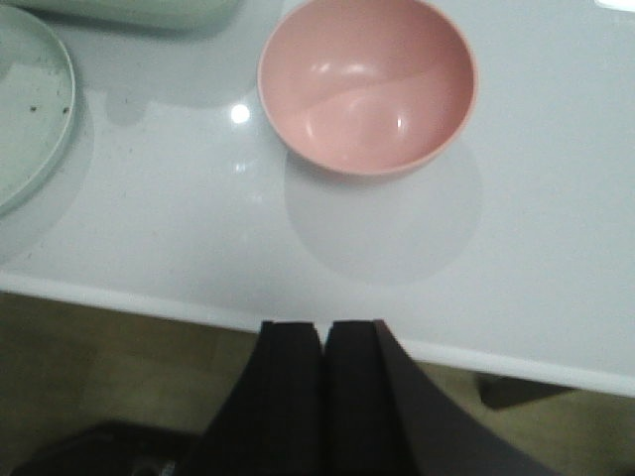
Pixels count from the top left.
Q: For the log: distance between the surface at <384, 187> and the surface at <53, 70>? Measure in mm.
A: 262
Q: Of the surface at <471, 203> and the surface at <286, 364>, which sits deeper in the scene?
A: surface at <471, 203>
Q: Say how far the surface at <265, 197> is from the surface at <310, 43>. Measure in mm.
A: 111
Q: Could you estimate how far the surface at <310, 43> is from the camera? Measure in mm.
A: 340
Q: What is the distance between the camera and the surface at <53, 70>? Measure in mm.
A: 369
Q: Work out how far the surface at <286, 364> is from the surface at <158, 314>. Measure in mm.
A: 245
